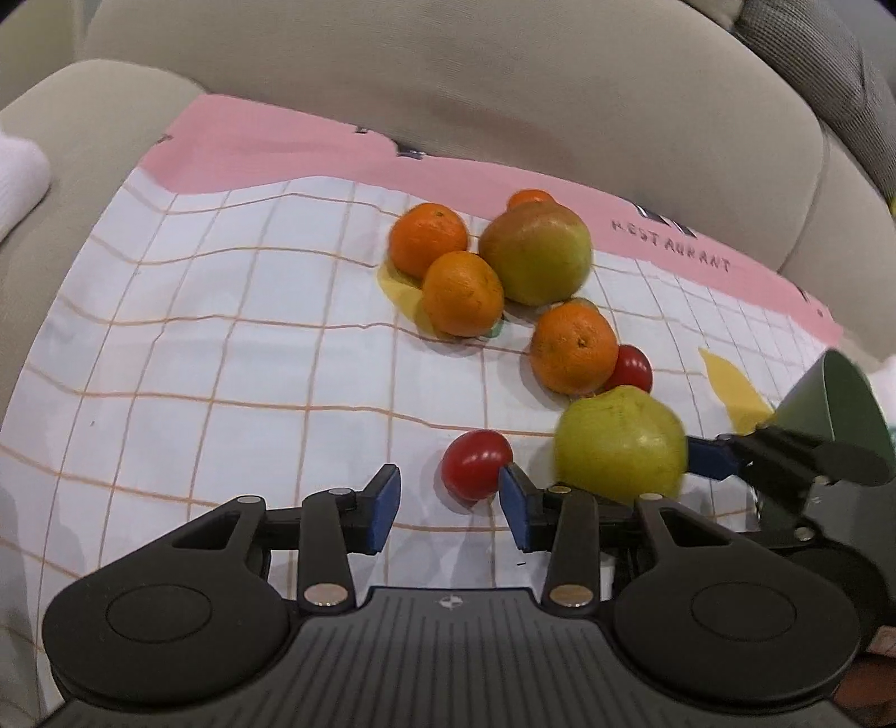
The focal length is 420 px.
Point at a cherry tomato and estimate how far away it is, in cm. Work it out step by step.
Location: (474, 458)
Edges: (457, 497), (491, 431)
Size in the image = sqrt((491 - 457)**2 + (497 - 431)**2) = 74 px
True size ~ 3.1 cm
Depth = focal length * true size / size in the image = 420 * 3.1 / 74 = 17.6 cm
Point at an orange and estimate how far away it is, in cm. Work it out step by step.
Location: (427, 231)
Edges: (391, 260), (458, 216)
Size in the image = sqrt((458 - 391)**2 + (260 - 216)**2) = 80 px
True size ~ 4.6 cm
Depth = focal length * true size / size in the image = 420 * 4.6 / 80 = 24.1 cm
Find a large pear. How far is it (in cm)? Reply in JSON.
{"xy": [536, 246], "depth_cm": 21.9}
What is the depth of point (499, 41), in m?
0.30
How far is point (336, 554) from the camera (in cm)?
7.3
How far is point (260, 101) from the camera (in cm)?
31.9
